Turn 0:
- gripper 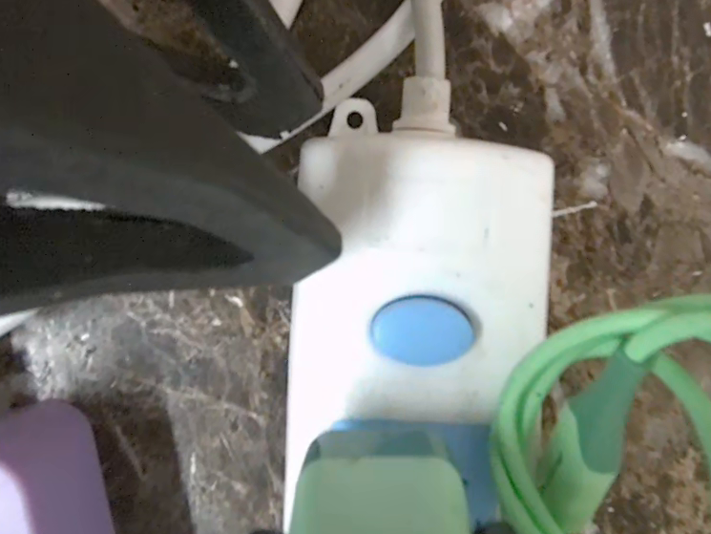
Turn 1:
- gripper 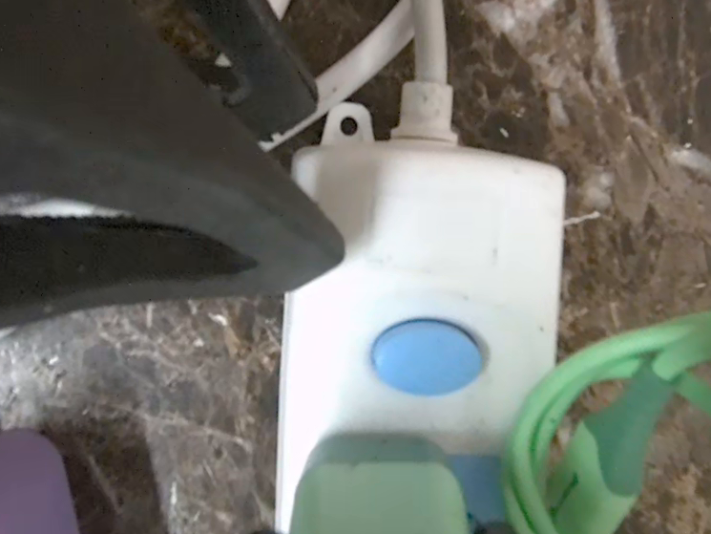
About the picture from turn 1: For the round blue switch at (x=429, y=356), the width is 13 millimetres.
